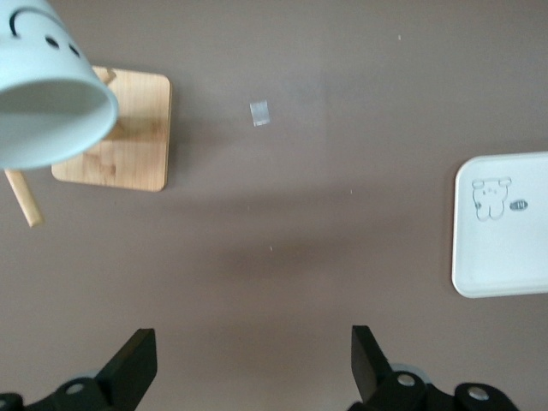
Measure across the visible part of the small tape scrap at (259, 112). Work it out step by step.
True size ≈ 3.3 cm
Edges: (258, 102), (262, 125)
Size in the image = √((262 - 258)² + (125 - 102)²) = 23 px
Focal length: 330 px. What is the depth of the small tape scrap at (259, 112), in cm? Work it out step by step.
Depth = focal length · true size / size in the image = 330 · 3.3 / 23 = 47.3 cm
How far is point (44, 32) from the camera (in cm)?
20.2
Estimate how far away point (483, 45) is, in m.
0.459
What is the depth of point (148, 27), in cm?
44.9
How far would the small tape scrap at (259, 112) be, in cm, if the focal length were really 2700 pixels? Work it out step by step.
Depth = focal length · true size / size in the image = 2700 · 3.3 / 23 = 387.4 cm
